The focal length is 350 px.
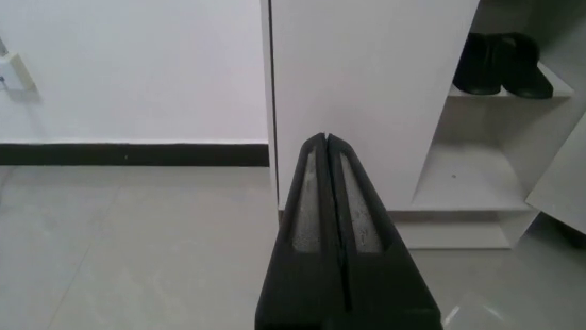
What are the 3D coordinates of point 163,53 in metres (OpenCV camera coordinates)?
(-0.238, -0.204, 0.632)

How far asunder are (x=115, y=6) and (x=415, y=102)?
0.51 meters

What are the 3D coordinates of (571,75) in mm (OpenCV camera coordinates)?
(393, -127, 479)

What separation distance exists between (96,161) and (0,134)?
201mm

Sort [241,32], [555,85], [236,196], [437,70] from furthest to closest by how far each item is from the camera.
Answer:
1. [236,196]
2. [241,32]
3. [555,85]
4. [437,70]

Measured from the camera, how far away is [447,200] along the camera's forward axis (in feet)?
1.92

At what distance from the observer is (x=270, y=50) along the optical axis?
38.5cm

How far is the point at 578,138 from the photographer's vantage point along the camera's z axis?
46.9 centimetres

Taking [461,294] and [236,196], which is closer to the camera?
[461,294]

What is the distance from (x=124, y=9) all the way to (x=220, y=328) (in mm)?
555

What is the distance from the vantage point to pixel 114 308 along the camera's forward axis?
1.918 ft

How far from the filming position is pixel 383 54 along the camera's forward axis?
1.284ft

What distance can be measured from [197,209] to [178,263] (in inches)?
4.78

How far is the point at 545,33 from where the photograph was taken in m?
0.53

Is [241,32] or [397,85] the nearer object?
[397,85]

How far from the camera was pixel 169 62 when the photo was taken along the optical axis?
0.64 metres

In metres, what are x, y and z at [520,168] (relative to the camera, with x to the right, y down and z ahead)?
(0.396, 0.006, 0.597)

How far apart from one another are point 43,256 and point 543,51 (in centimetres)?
93.7

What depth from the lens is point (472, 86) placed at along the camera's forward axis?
18.99 inches

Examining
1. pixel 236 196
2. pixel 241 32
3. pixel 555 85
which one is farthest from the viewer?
pixel 236 196

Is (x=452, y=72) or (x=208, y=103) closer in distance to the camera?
(x=452, y=72)

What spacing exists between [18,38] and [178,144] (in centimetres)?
33.0

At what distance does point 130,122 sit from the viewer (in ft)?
2.38
